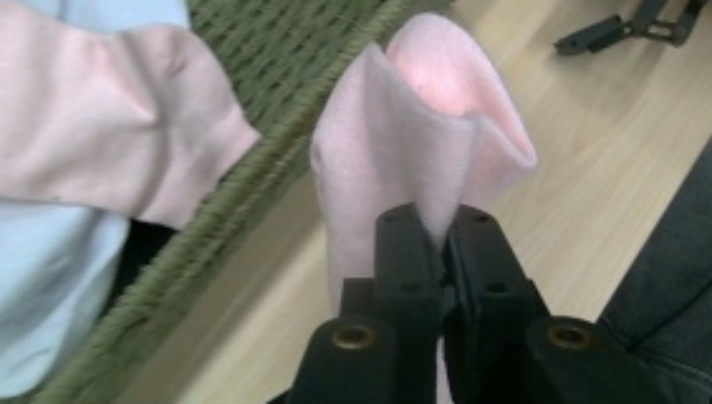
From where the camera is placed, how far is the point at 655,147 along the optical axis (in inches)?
13.56

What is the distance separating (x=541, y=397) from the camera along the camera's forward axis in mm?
64

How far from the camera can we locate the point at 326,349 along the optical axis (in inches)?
2.68

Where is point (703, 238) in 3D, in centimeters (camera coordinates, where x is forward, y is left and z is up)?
(41.8, -27.4, -2.9)

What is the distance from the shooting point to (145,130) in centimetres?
23.9

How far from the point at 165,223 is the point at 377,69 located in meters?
0.165

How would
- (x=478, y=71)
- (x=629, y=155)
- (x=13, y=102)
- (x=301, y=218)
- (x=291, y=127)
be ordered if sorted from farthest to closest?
(x=629, y=155), (x=301, y=218), (x=13, y=102), (x=291, y=127), (x=478, y=71)

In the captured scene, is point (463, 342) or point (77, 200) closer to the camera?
point (463, 342)

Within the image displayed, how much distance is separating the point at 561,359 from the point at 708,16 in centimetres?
41.0

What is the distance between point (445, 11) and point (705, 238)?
279 millimetres

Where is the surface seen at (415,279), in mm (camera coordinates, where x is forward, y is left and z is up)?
(83, -9, -12)

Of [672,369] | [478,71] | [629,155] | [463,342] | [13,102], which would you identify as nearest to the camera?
[463,342]

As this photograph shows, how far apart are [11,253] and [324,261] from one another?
0.448 feet

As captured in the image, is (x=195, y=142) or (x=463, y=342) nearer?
(x=463, y=342)

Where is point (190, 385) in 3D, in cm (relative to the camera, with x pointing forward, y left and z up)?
(26.0, 7.8, -8.7)

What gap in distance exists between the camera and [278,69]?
0.956 feet

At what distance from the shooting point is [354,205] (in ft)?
0.433

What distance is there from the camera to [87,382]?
0.525 feet

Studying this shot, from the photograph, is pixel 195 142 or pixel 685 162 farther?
pixel 685 162

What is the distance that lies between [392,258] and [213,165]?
0.189 m

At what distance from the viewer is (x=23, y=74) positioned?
227 mm

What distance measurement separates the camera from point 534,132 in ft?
1.076

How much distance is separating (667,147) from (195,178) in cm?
29.1
